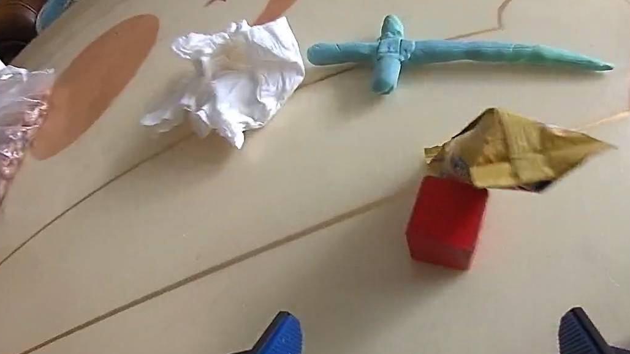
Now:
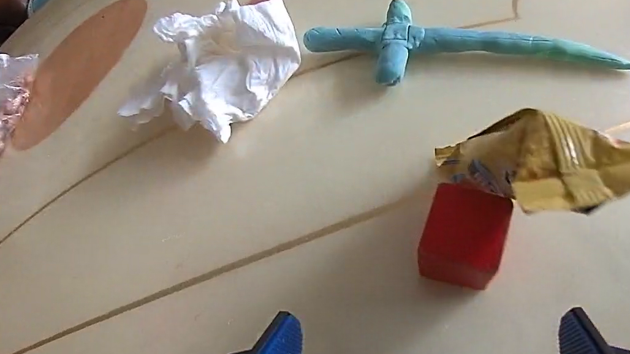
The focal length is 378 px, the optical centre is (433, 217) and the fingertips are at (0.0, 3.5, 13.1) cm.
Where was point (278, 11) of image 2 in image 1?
[283, 30]
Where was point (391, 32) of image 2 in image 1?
[385, 46]
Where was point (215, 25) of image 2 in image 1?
[226, 43]
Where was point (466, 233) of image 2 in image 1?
[448, 220]
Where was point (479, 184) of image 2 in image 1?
[460, 176]
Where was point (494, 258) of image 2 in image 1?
[474, 241]
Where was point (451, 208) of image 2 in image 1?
[435, 198]
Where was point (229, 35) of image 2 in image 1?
[239, 51]
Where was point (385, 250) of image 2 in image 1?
[381, 237]
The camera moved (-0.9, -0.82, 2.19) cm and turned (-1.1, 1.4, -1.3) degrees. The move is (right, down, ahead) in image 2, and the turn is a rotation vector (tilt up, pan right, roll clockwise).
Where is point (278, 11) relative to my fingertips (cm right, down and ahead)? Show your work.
In image 1: (283, 30)
Lens distortion: too large to triangulate
Depth ≈ 15.9 cm
Right of the camera ≈ -7.9 cm
Down from the camera ≈ -10.5 cm
Offset = (right, down, depth) - fingertips = (-7.9, -10.5, 15.9) - (0.0, 3.5, 13.1) = (-7.9, -14.0, 2.8) cm
Is that point where the fingertips would close? no
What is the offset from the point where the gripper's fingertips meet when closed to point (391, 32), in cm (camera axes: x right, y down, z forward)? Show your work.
In image 1: (385, 46)
Lens distortion: large, but it has little effect on this depth
Without the rotation = (385, 46) rotated by (1.1, -1.4, 1.3) degrees = (379, 35)
Disparity in x = 379 - 391 = -12 px
Pixels from centre = 379 - 433 = -54 px
Depth = (focal length · move right - pixels from centre · move ahead) / disparity = (378 · (-0.9) - (-54) · 2.19) / (-12) = (-340.2 - (-118.26)) / (-12) = -221.94 / (-12) = 18.5 cm
Right of the camera ≈ -2.2 cm
Down from the camera ≈ -10.0 cm
Offset = (right, down, depth) - fingertips = (-2.2, -10.0, 18.5) - (0.0, 3.5, 13.1) = (-2.2, -13.5, 5.4) cm
Is that point where the fingertips would close? no
